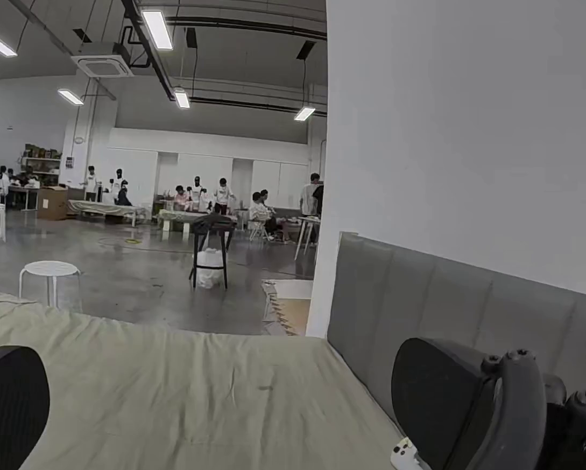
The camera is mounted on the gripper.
**Question:** The spot at pixel 99,63 further away than the spot at pixel 90,137? True or false?
**Answer:** False

**Question:** Distance between the spot at pixel 90,137 and the spot at pixel 162,163 please
**Answer:** 2.34 metres

**Question:** Estimate how far from the lens the spot at pixel 200,170 is.
**Answer:** 7.83 metres

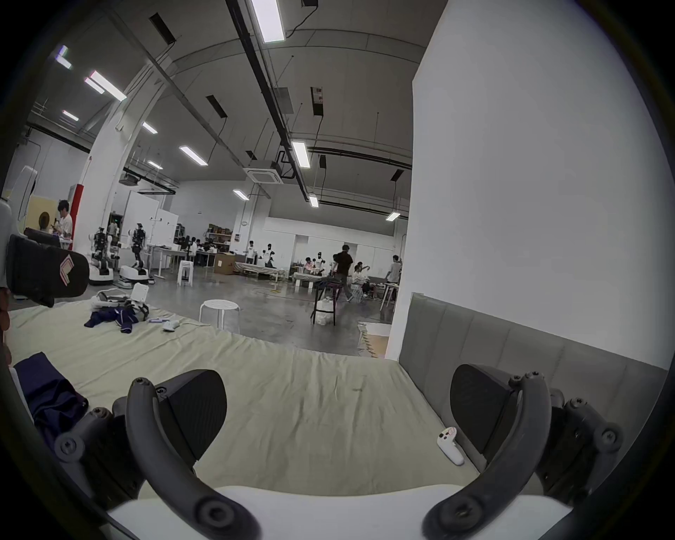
**Question:** The spot at pixel 299,416 further away than the spot at pixel 186,270? True or false?
**Answer:** False

**Question:** Distance between the spot at pixel 321,220 and the spot at pixel 285,115 please
**Answer:** 4.53 metres

**Question:** Estimate how far from the lens the spot at pixel 465,153 is.
**Answer:** 0.70 metres

